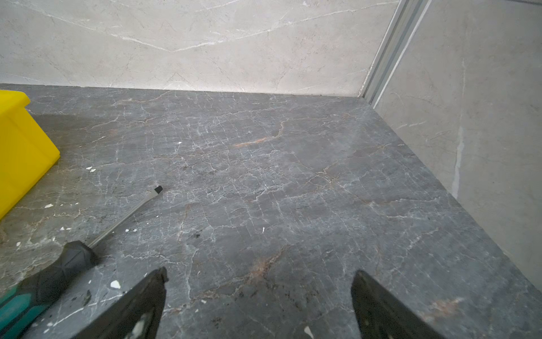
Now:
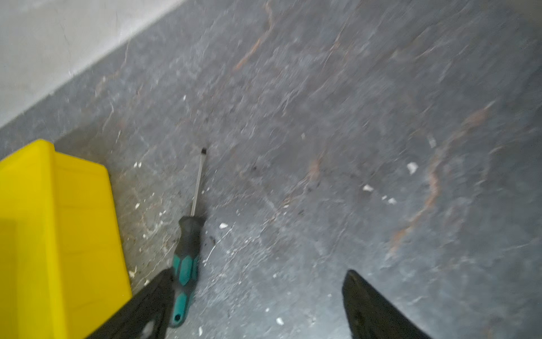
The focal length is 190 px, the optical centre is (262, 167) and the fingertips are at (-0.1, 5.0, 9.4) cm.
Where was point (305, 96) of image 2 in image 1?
[282, 196]
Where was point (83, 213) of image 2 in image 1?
out of view
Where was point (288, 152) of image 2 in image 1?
[240, 238]
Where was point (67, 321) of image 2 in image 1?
out of view
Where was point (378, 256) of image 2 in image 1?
out of view
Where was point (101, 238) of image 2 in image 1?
out of view
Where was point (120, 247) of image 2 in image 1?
out of view
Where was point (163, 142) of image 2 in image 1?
[132, 164]
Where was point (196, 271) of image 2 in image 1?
[22, 331]
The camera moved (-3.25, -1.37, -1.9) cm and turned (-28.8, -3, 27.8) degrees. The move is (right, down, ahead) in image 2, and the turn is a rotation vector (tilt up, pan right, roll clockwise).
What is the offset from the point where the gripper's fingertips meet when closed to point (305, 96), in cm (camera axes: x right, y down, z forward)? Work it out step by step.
Same point in image 1: (282, 196)
Lens distortion: small
Corrected for the turn = (282, 196) rotated by (28.8, 3, -27.8) degrees = (281, 84)
Shift in x = 281 - 305 = -24 px
Pixels from centre = 281 - 262 = 19 px
Depth = (focal length * move right - pixels from centre * move ahead) / shift = (190 * (-3.25) - 19 * (-1.9)) / (-24) = (-617.5 - (-36.1)) / (-24) = -581.4 / (-24) = 24.2 cm
Right of the camera ~ 5.5 cm
Down from the camera ~ -8.5 cm
From the fingertips = (right, down, depth) - fingertips = (5.5, -8.5, 24.2) - (-0.1, 5.0, 9.4) = (5.6, -13.5, 14.8) cm
Between the fingers? no
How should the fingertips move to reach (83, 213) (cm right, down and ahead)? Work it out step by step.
Same point in image 1: out of view, so can't triangulate
Estimated depth ~ 20.4 cm
Right of the camera ~ -19.3 cm
Down from the camera ~ 4.6 cm
From the fingertips = (right, down, depth) - fingertips = (-19.3, 4.6, 20.4) - (-0.1, 5.0, 9.4) = (-19.2, -0.4, 11.0) cm
Between the fingers? no
